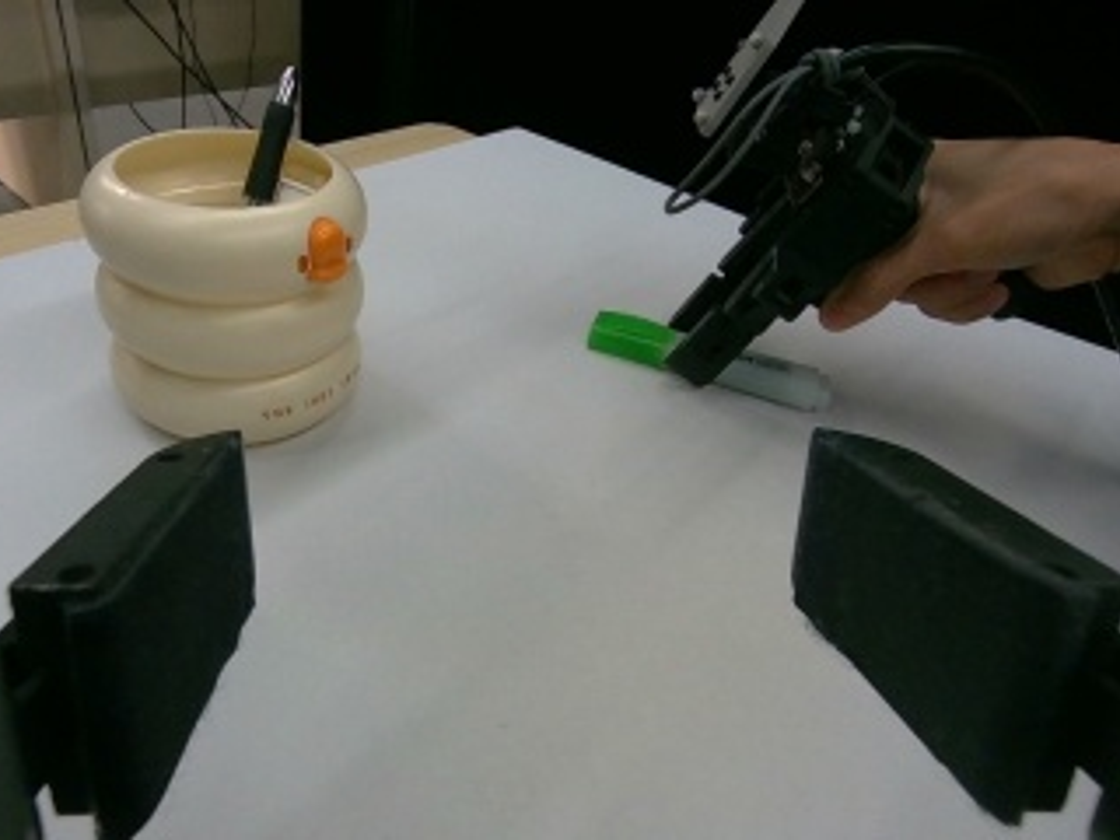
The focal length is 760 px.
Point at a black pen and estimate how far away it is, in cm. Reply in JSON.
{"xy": [260, 183], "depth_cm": 29.0}
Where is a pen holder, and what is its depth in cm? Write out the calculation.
Position in the image: (225, 278)
Edge pixels: (96, 287), (362, 287)
Size in the image = 362 - 96 = 266 px
Physical size ≈ 9.7 cm
Distance = focal length × physical size / size in the image = 760 × 9.7 / 266 = 27.7 cm
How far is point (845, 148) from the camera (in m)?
0.293
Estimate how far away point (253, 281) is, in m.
0.256
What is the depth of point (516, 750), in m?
0.218
